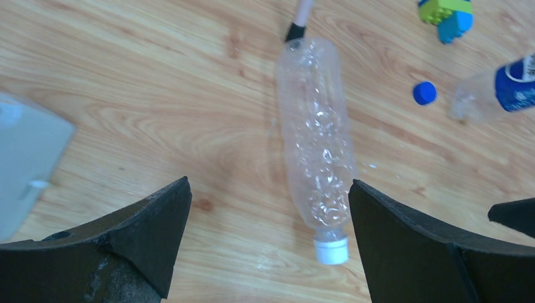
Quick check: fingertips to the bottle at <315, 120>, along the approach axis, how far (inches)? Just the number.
4.4

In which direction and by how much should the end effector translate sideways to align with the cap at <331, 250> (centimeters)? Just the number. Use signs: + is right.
+5.4

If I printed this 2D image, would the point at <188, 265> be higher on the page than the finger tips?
No.

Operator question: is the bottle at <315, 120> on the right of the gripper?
Yes.

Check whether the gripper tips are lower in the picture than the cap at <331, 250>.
No.

